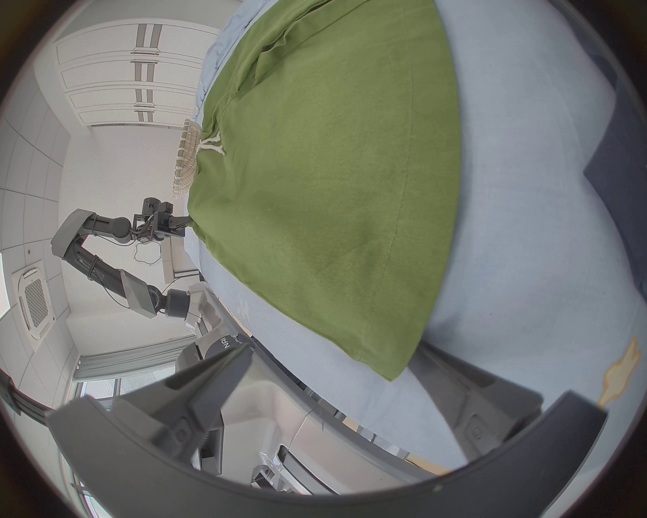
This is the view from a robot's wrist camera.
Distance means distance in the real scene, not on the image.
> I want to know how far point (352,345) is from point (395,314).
36 millimeters
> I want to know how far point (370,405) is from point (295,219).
133 millimeters
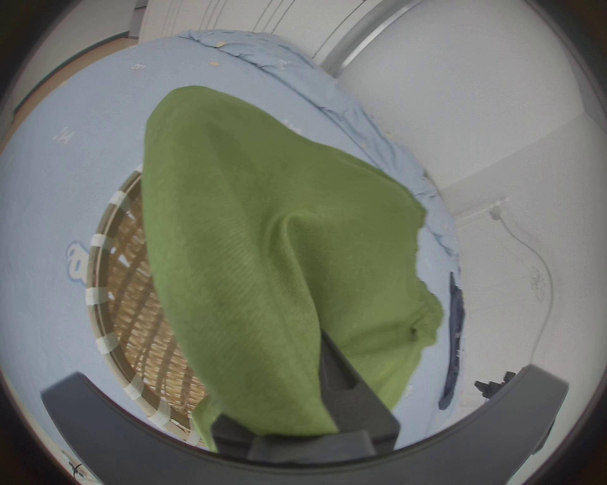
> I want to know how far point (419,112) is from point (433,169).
602 millimeters
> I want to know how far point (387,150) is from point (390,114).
1043 millimeters
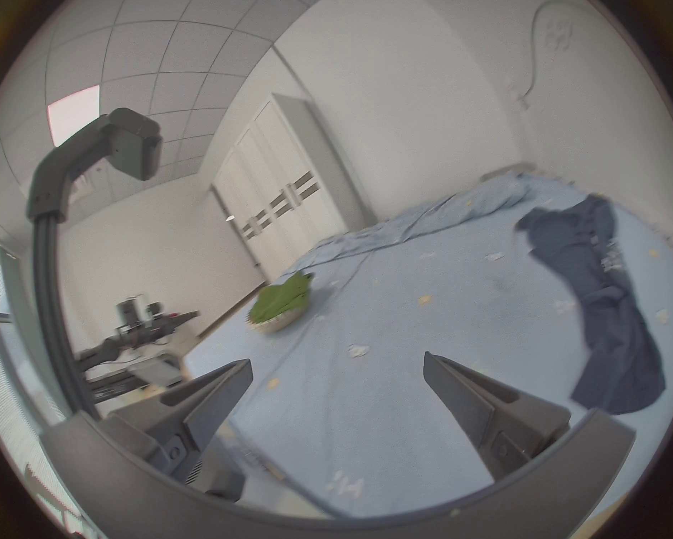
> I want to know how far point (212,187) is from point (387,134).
3567 millimeters
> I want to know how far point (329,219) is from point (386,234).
860 millimeters
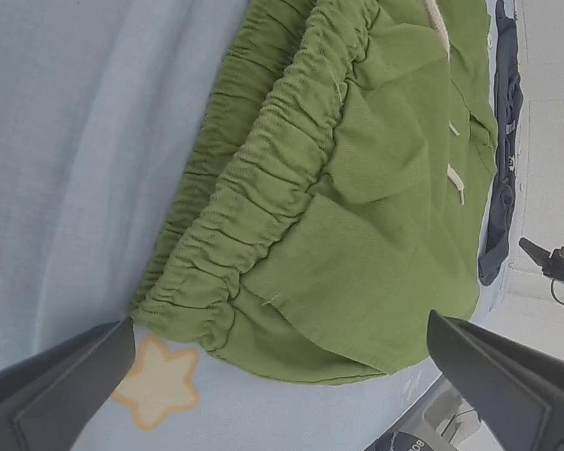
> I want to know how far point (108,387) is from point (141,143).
70 millimeters
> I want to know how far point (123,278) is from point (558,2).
1402 millimeters
